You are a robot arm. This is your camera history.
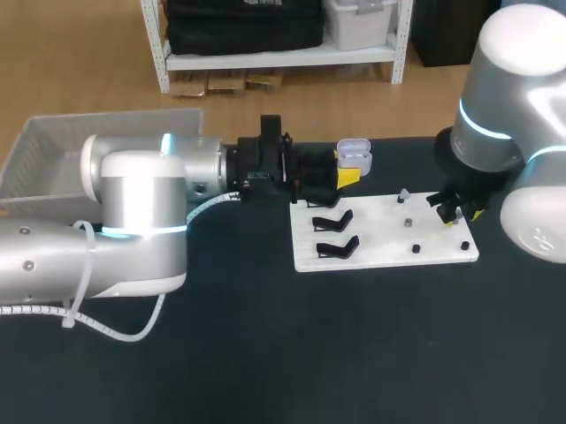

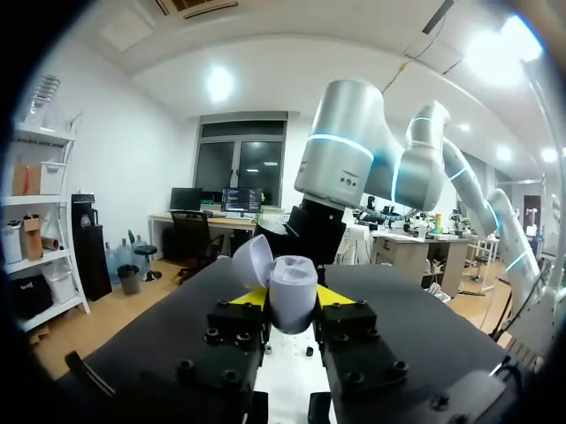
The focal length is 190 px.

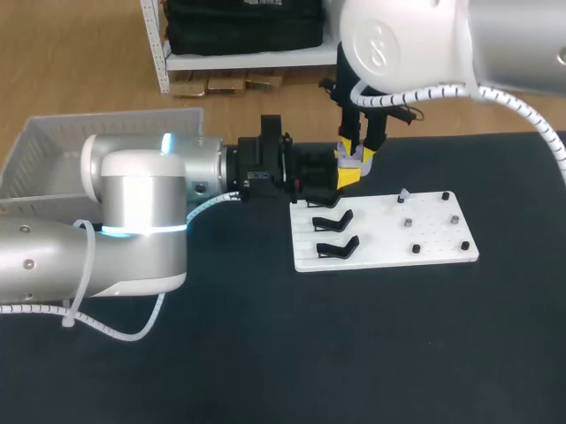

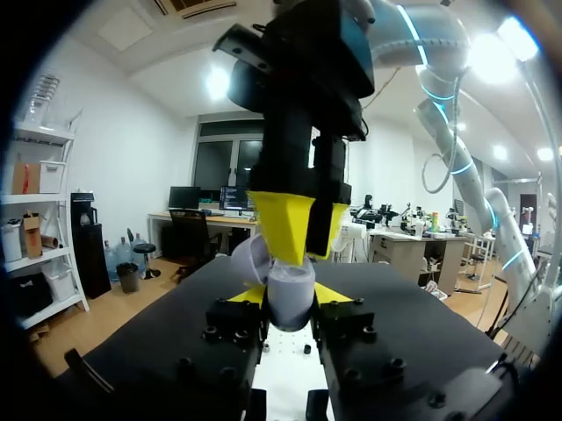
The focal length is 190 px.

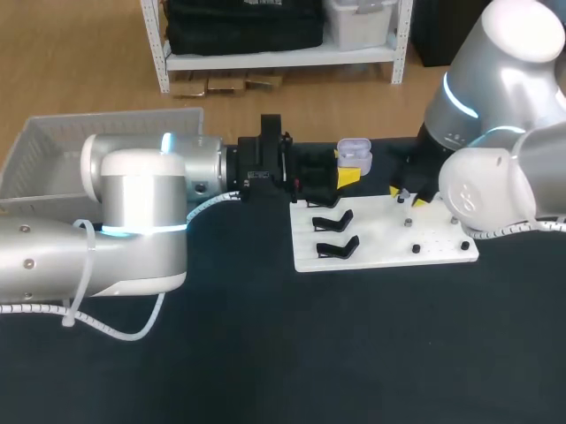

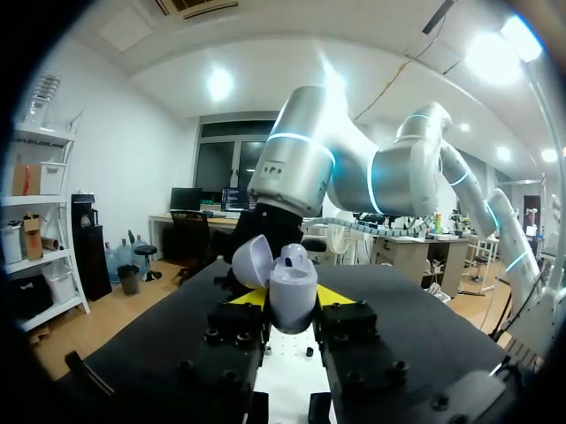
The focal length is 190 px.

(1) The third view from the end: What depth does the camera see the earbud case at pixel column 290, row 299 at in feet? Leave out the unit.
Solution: 0.3
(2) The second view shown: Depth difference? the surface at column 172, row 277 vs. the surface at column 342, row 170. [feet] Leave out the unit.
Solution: 5.5
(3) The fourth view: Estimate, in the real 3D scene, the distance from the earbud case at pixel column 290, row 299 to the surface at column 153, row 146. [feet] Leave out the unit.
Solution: 9.9
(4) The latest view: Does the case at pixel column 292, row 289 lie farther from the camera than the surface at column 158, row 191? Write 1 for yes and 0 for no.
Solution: 0
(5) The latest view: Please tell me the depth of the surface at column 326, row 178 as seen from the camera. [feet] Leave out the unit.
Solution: 0.7
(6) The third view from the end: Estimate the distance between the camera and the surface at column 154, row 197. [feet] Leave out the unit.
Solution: 7.3
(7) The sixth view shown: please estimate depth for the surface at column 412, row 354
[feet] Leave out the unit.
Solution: 0.6
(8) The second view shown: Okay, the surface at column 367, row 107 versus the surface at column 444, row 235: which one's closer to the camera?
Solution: surface at column 367, row 107
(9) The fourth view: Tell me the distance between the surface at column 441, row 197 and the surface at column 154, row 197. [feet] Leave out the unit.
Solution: 15.2
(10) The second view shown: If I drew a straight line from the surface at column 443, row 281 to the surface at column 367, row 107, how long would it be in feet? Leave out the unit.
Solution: 6.4
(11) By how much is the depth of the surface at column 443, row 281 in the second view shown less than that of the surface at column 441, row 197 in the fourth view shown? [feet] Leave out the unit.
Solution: 3.6
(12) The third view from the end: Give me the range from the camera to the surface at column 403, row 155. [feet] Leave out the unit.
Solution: 8.1
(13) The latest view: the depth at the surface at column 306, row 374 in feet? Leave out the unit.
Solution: 0.6
